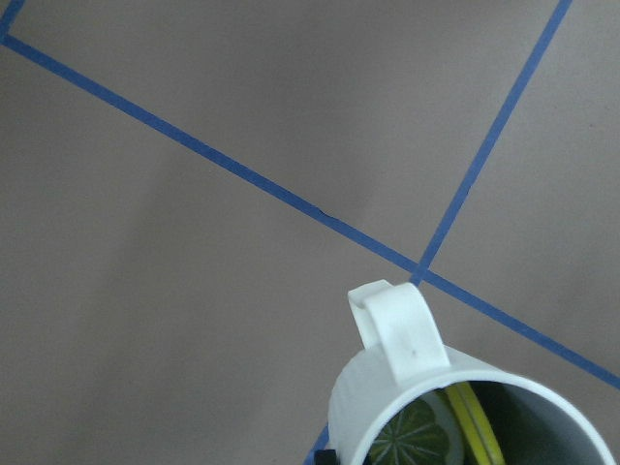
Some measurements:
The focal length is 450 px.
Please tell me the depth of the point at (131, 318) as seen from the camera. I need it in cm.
37.5
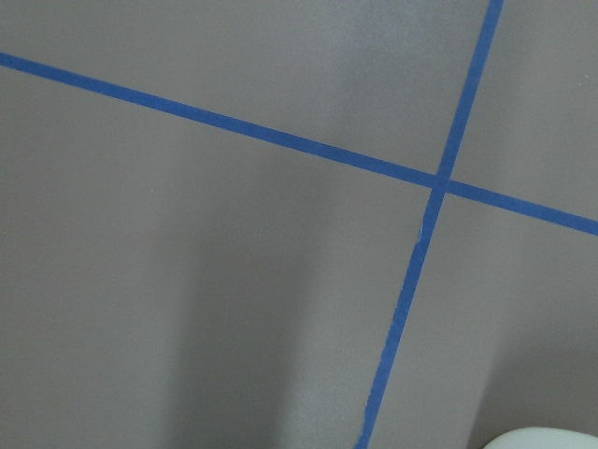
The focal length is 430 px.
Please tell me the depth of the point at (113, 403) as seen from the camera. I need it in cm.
33.6
